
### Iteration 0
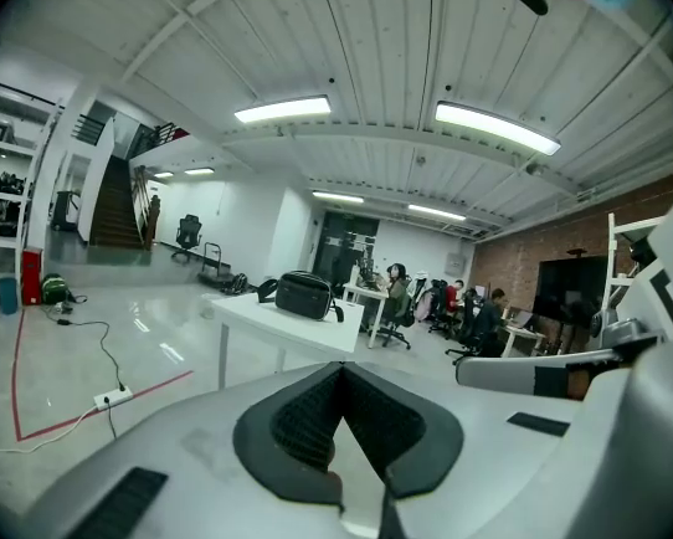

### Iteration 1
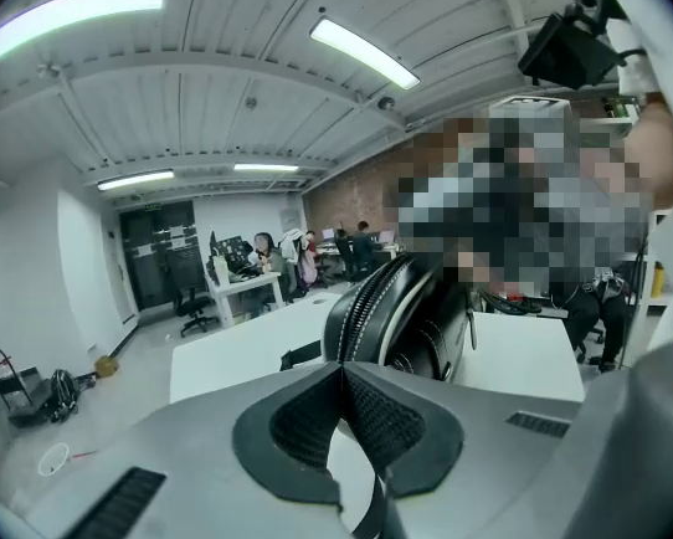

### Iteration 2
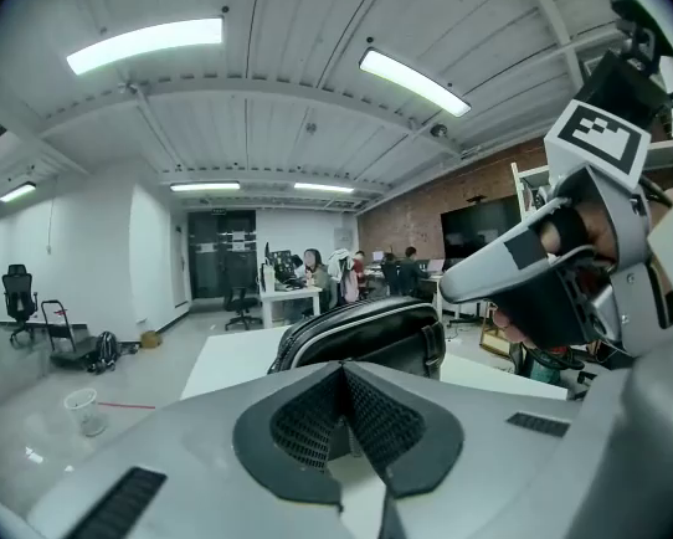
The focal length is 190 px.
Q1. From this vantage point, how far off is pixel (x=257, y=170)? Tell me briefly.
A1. It's about 10.0 feet away.

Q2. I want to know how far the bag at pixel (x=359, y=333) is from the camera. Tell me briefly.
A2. Looks like 0.6 feet.

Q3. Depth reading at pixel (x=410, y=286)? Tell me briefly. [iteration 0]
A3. Maybe 8.4 feet.

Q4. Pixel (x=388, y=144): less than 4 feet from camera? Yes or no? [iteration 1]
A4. no

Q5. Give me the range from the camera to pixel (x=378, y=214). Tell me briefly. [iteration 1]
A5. The camera is 11.4 feet from pixel (x=378, y=214).

